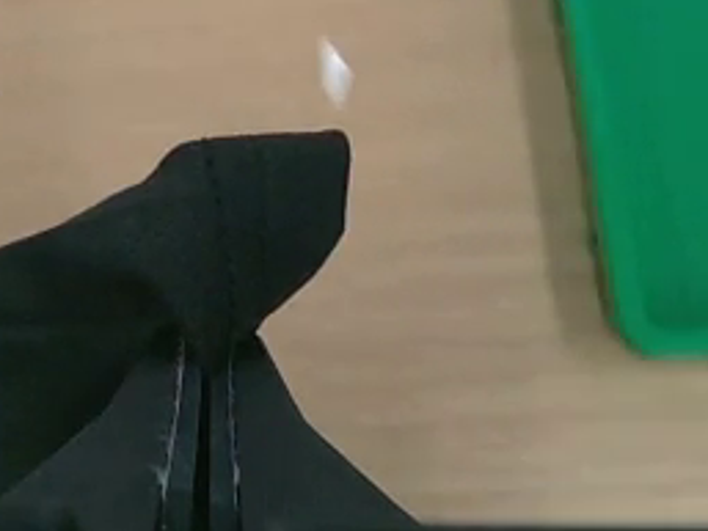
For this image, is pixel [365, 193] less than 9 inches away from the camera? -> Nope.
Report the depth value at pixel [293, 438]. In inches, please. A rough figure will do. Digits only. -> 4
I need the actual distance from pixel [345, 339] to pixel [161, 515], not the on-screen one. In inches, please. A rough figure will do. Digits only. -> 17
I'd like to know which is nearer the camera: pixel [296, 469] or pixel [345, 339]. -> pixel [296, 469]
Looking at this photo, what's the depth of pixel [161, 515]? In inches, please. A rough figure will do. Digits only. -> 3
